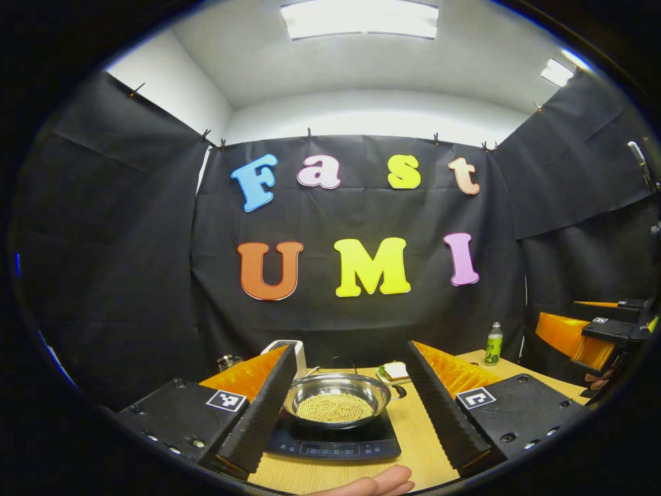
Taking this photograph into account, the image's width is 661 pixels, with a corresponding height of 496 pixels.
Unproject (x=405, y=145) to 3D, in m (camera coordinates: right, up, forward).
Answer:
(0.445, 0.719, 1.161)

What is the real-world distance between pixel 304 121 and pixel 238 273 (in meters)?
1.653

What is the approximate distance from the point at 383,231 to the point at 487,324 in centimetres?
75.3

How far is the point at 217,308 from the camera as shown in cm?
98.2

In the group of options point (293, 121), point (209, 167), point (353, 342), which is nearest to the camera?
point (353, 342)

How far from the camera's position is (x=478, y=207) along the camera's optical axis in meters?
0.993

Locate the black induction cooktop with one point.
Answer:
(332, 446)

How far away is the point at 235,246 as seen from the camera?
105.9cm

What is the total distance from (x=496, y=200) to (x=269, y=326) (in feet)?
4.752

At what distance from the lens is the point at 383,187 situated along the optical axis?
1107 mm

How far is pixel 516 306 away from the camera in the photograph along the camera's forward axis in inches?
31.08

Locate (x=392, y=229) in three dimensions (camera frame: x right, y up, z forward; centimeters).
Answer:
(30.7, 10.4, 105.4)

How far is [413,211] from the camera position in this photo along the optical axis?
3.498 ft

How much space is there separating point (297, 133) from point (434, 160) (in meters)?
0.956

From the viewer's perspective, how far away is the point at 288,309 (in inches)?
38.84

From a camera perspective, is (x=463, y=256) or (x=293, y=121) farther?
(x=293, y=121)

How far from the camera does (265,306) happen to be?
99.1 cm

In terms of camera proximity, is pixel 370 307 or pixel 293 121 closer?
pixel 370 307

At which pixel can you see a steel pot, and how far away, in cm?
(335,400), 43.8 cm
